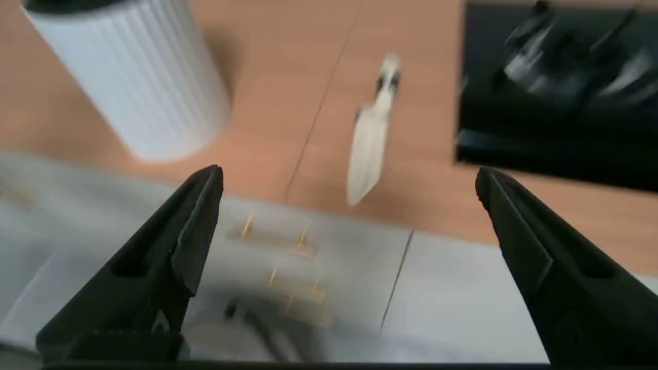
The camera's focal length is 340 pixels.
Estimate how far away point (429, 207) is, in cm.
40.3
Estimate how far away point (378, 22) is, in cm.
61.3
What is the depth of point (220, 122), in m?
0.465
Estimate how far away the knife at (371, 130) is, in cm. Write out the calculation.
True size ≈ 4.4 cm
Opposite edges: (355, 127), (386, 133)
Size in pixels = √((386 − 355)² + (133 − 127)²) = 32 px
Distance from the camera = focal length × true size / size in pixels = 340 × 4.4 / 32 = 46.8 cm
